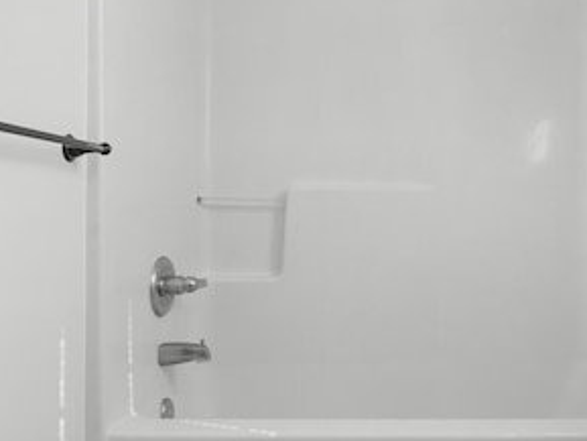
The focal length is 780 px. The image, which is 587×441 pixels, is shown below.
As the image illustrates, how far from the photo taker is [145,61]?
5.99ft

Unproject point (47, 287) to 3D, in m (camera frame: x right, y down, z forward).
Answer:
(-0.41, 0.11, 1.41)

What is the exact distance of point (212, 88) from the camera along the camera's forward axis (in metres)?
2.29

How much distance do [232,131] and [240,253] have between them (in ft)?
1.14

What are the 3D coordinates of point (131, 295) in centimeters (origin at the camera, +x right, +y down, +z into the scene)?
(-33, 16, 170)

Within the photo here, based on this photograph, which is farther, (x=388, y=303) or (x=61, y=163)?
(x=388, y=303)

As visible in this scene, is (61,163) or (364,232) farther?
(364,232)

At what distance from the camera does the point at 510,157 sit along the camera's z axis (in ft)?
7.07

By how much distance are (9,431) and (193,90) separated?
118cm

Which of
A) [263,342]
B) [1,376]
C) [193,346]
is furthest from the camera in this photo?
[263,342]

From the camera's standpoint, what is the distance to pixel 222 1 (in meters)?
2.28

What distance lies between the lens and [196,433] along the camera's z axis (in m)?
1.46

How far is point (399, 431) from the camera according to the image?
4.56 ft

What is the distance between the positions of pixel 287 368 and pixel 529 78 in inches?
42.2

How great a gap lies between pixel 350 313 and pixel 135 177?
753 millimetres

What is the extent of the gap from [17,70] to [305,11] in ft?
3.66

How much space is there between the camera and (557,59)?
6.99 feet

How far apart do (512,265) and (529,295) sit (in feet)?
0.32

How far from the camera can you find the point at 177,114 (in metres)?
2.08

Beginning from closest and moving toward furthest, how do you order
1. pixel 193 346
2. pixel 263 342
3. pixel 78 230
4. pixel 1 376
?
pixel 1 376
pixel 78 230
pixel 193 346
pixel 263 342

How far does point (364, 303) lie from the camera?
2.19 metres

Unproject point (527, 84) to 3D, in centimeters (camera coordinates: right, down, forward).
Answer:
(67, -39, 215)
